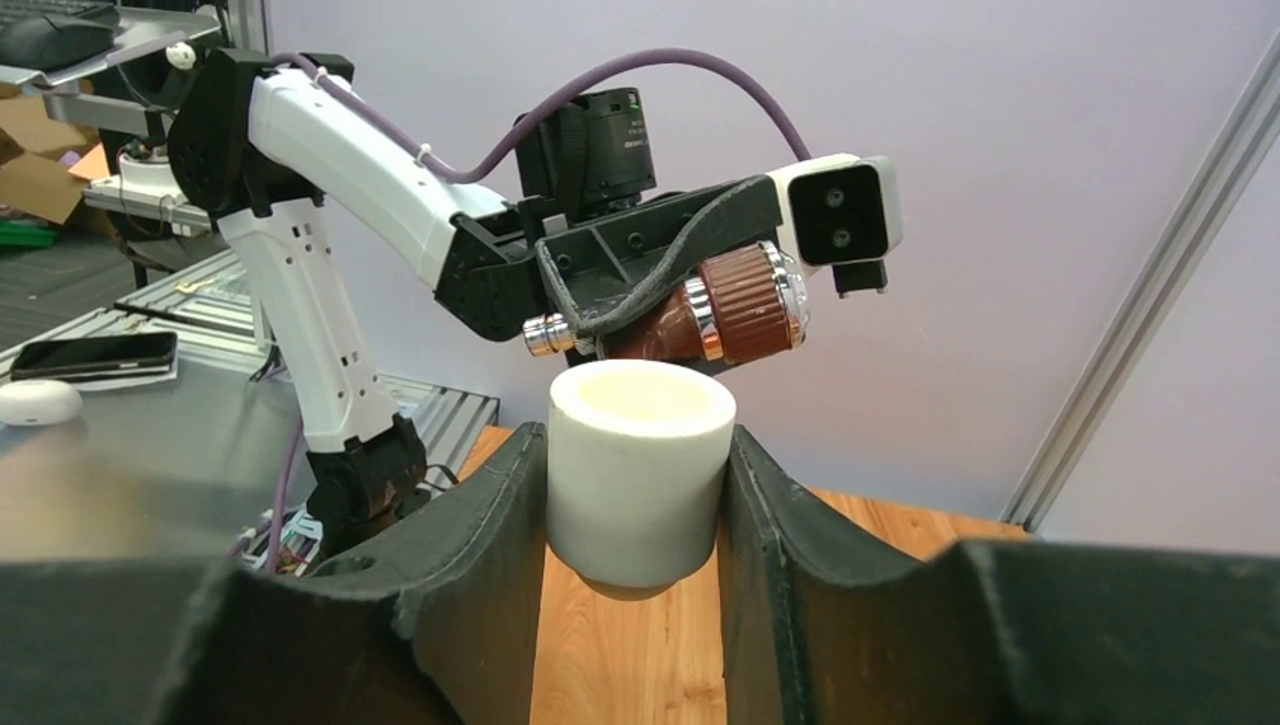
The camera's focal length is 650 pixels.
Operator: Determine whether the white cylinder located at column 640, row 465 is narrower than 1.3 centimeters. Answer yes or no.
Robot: No
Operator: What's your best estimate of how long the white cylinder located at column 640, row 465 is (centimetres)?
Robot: 4 centimeters
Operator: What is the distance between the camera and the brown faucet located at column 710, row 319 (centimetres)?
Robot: 21 centimeters
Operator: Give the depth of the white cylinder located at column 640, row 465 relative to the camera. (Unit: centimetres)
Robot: 11 centimeters
